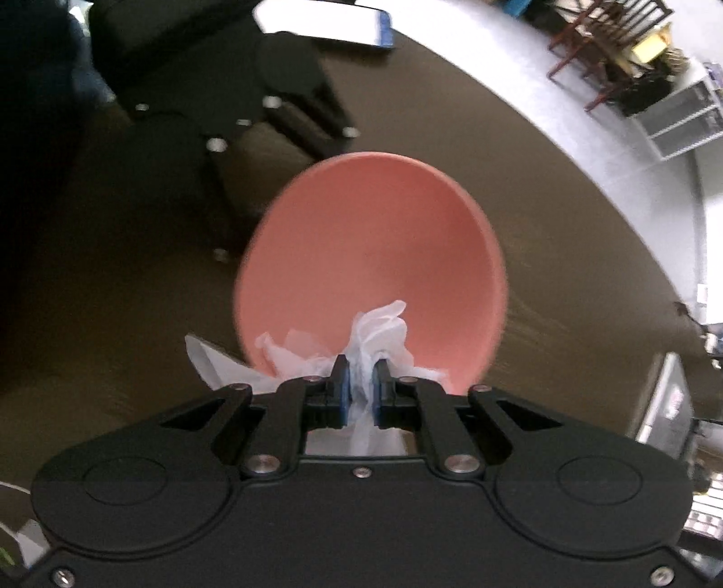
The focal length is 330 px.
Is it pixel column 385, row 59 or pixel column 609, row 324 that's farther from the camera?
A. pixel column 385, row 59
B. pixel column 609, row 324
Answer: B
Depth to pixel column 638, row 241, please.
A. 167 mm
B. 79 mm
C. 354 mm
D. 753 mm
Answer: C
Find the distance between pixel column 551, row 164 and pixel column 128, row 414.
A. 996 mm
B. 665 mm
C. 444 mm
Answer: C
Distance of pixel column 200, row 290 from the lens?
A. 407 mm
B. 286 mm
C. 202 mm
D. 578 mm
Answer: C
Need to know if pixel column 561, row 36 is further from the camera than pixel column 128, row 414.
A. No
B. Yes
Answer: B
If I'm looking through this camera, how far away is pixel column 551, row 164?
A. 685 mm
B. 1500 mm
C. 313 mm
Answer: C
